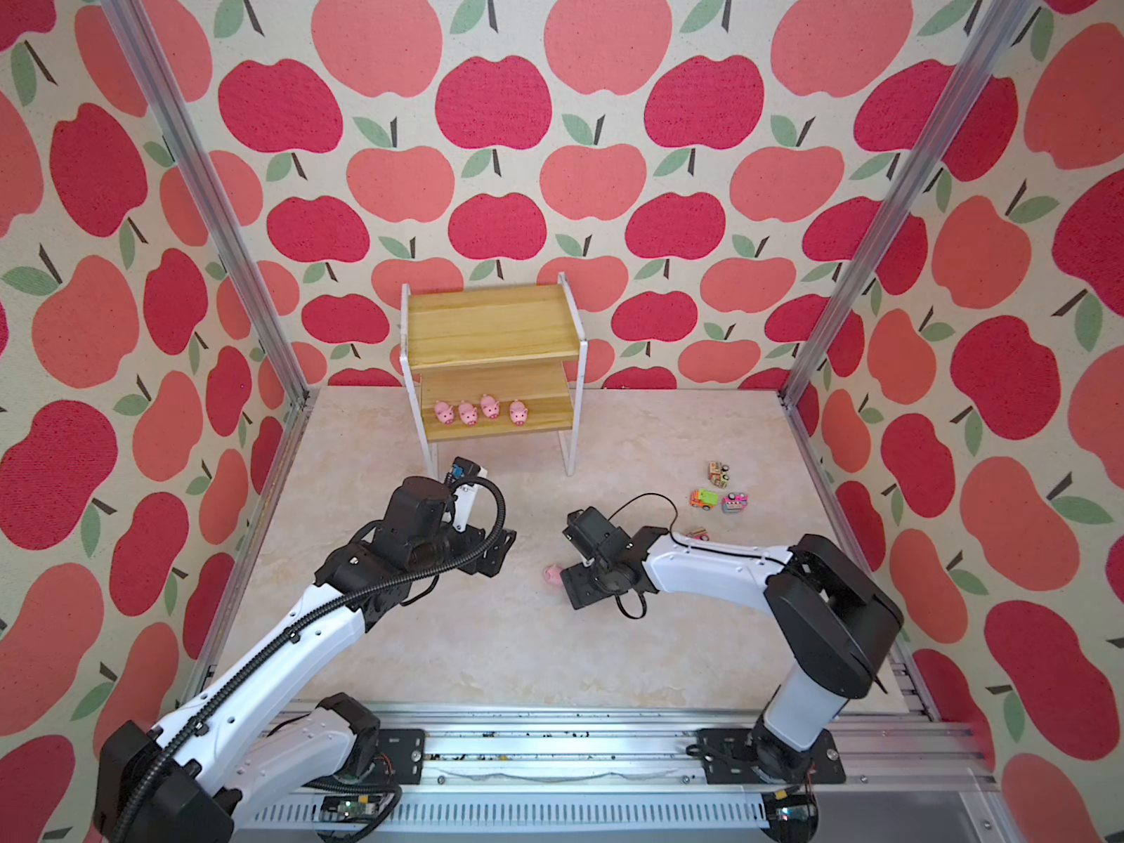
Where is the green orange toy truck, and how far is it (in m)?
(704, 500), 1.014 m
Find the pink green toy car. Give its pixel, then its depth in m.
(733, 504), 1.008 m
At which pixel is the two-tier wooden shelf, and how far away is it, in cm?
(501, 360), 81.7 cm
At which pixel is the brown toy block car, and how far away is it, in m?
(719, 473), 1.056 m
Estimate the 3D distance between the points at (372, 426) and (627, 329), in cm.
61.6
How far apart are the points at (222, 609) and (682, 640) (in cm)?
83.0
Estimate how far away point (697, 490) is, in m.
1.034
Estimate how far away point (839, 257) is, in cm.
100.8
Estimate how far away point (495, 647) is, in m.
0.861
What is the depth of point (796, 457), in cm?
112.0
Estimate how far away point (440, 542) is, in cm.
64.6
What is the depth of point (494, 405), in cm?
95.9
